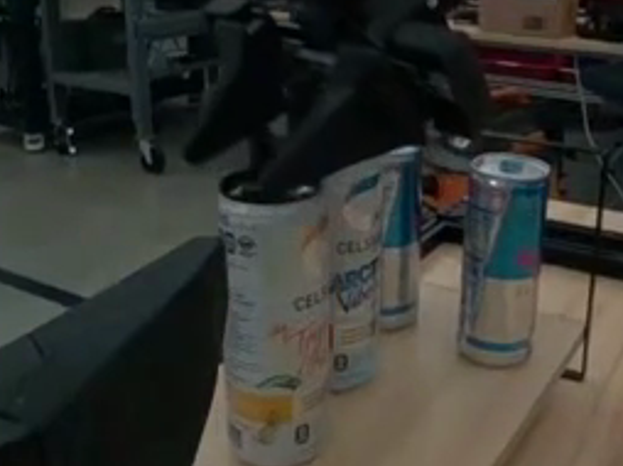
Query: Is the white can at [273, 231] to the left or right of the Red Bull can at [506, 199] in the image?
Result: left
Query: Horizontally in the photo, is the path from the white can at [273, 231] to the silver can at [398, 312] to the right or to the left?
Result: right
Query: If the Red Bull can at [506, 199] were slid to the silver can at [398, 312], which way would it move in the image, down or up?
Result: down
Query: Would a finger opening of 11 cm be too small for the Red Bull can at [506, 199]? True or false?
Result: false
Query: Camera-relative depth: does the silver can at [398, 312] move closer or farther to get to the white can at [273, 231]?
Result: closer
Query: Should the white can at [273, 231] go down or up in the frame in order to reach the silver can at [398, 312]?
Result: down
